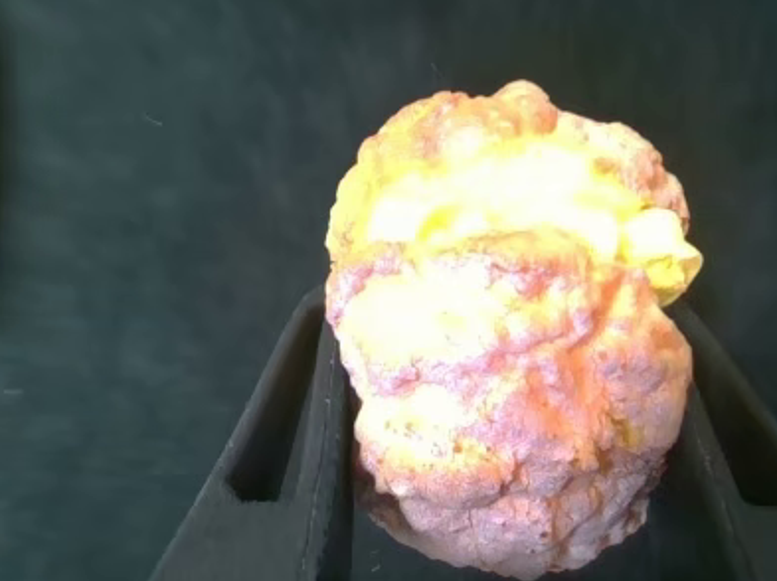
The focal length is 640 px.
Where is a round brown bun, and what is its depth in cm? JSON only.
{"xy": [515, 257], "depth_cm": 9.4}
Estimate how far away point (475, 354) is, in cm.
9.2
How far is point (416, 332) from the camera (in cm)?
9.6
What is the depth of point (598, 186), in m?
0.111
